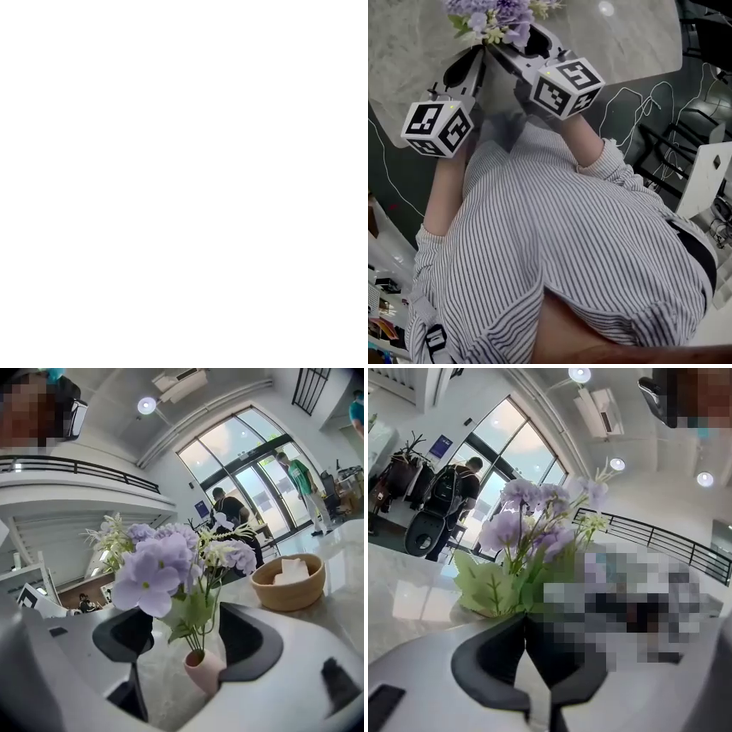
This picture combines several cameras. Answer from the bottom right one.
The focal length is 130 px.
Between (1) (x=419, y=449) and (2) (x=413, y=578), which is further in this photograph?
(1) (x=419, y=449)

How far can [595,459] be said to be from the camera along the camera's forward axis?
486.4cm

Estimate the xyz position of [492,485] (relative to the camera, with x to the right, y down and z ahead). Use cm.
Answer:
(-144.6, -171.4, 295.2)

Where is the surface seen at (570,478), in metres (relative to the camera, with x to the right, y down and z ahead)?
(0.886, -2.799, 4.768)

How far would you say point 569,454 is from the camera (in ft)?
13.546

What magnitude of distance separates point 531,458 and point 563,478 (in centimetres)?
174.1

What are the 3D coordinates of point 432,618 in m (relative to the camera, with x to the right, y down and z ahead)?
(-0.247, 0.155, 0.189)

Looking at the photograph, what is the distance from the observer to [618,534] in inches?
178.03

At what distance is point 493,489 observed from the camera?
300.9 centimetres

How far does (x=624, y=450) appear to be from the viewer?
390.2 centimetres

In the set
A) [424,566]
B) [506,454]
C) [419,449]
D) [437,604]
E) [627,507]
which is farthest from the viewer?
[627,507]

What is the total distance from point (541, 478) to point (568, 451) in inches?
58.64

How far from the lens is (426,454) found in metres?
1.366

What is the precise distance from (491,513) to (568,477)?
3429 millimetres

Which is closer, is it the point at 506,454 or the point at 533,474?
the point at 506,454

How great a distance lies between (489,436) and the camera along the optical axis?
2346mm

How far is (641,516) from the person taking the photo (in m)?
4.223

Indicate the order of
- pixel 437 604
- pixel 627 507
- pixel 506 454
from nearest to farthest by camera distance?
pixel 437 604 < pixel 506 454 < pixel 627 507

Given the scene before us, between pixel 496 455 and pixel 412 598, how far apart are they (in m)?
3.668

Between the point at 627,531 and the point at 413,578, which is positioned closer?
the point at 413,578

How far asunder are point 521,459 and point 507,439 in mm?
689

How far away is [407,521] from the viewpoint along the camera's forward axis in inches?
60.42

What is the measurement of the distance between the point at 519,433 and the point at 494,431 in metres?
0.830
